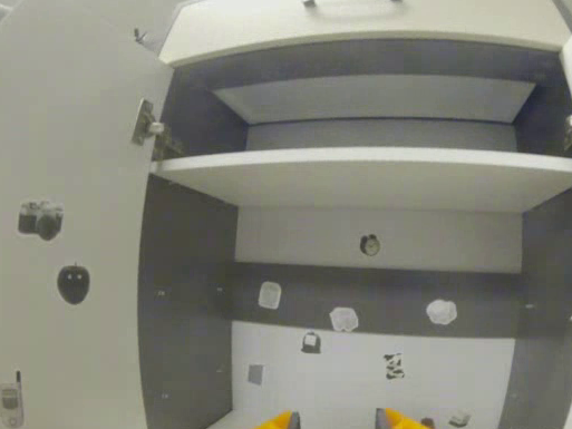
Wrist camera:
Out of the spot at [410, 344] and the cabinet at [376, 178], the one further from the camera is the spot at [410, 344].
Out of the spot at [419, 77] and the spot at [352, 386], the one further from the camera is the spot at [352, 386].
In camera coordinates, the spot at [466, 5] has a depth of 30 centimeters.
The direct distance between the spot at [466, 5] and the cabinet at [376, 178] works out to 27 centimeters.
